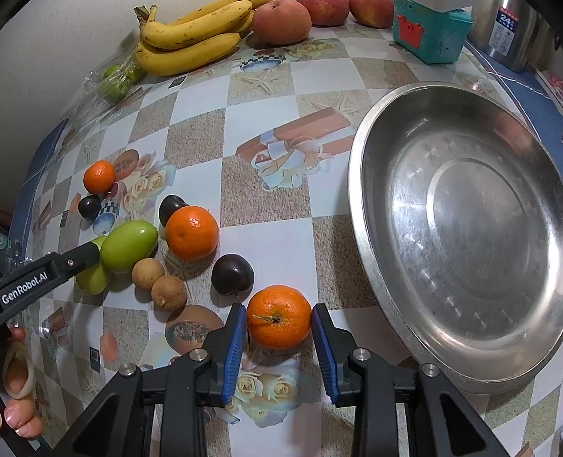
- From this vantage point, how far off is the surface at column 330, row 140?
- Roughly 17.4 cm.
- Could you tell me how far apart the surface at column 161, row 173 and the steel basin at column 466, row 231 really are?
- Roughly 26.1 cm.
